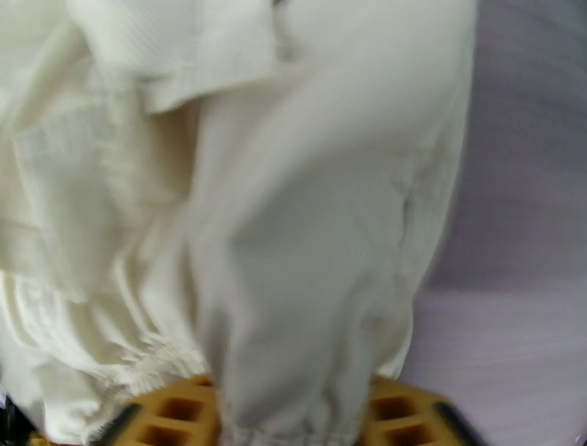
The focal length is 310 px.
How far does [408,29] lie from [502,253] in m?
0.104

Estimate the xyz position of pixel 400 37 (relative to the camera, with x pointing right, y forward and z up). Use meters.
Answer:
(0.045, 0.104, 0.079)

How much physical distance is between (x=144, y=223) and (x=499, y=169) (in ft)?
0.537

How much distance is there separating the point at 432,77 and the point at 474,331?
4.42 inches

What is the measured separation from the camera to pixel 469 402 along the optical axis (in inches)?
4.75

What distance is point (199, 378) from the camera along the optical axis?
0.255 feet

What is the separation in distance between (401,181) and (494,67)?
0.234 ft

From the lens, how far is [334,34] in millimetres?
107

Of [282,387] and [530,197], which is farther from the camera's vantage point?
[530,197]

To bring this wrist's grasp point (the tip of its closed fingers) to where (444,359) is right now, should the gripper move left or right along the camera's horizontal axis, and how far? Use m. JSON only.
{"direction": "right", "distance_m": 0.069}

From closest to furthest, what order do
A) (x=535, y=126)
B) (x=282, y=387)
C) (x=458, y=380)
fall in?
(x=282, y=387), (x=535, y=126), (x=458, y=380)

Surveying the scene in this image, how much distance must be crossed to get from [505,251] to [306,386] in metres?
0.104

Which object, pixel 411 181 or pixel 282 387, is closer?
pixel 282 387

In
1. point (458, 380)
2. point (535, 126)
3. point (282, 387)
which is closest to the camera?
point (282, 387)

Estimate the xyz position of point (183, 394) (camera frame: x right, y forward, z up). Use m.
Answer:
(-0.029, 0.068, -0.044)

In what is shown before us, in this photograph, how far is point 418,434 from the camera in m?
0.056

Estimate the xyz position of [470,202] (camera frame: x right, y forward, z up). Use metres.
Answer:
(0.072, 0.110, 0.010)

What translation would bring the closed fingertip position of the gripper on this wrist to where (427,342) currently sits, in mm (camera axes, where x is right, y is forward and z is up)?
(58, 32, -3)

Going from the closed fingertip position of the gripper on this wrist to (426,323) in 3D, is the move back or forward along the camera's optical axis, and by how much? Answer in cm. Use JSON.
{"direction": "forward", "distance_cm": 3.1}

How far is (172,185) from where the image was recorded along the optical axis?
0.437 feet

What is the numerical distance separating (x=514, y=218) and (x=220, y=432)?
0.132 meters

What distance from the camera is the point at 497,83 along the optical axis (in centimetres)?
9.8

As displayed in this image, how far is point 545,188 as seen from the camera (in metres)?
0.099

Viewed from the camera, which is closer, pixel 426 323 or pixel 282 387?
pixel 282 387

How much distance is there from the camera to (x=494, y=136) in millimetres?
103

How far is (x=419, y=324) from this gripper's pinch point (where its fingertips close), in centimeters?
6.2

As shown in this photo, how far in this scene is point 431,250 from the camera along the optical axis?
116 mm
